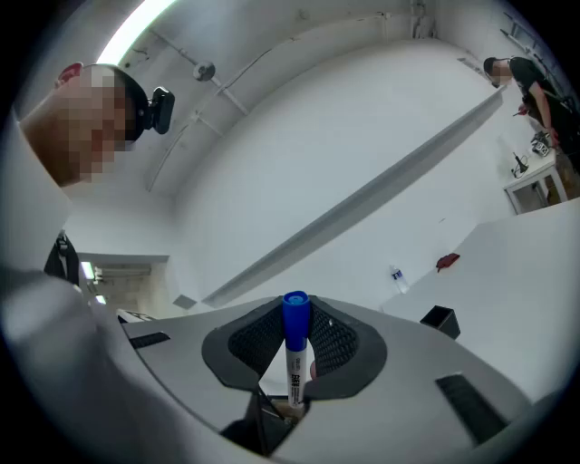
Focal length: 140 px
Operator: please estimate depth for the spot at (402,195)
Robot: 28.7 in
Operator: please estimate depth for the blue cap at (296,335)
Robot: 3.7 in
Operator: please estimate depth for the spot at (356,203)
Robot: 33.4 in
Operator: please estimate depth for the spot at (188,282)
Robot: 46.5 in
Operator: please estimate depth for the spot at (248,296)
Robot: 44.6 in
Operator: please estimate depth for the spot at (245,296)
Robot: 45.2 in
Operator: which one is more distant the spot at (289,350) or the spot at (183,197)
Robot: the spot at (183,197)
